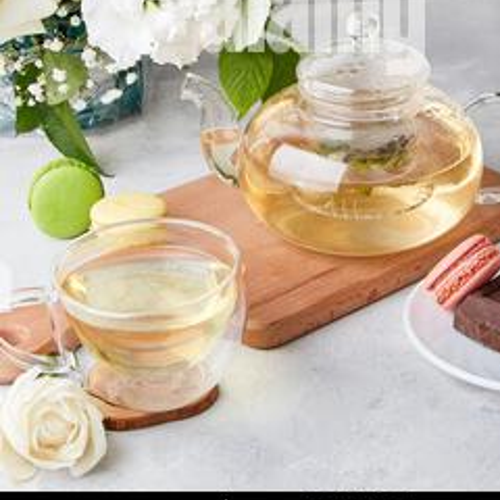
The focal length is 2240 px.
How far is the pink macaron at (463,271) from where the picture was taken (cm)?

121.3 cm

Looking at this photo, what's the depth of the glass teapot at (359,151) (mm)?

1275 mm

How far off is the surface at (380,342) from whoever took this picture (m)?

1.214 m

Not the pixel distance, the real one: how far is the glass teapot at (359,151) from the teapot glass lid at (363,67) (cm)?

5.2 cm

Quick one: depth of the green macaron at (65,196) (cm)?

131.6 cm

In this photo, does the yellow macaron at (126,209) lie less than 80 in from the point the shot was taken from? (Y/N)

Y

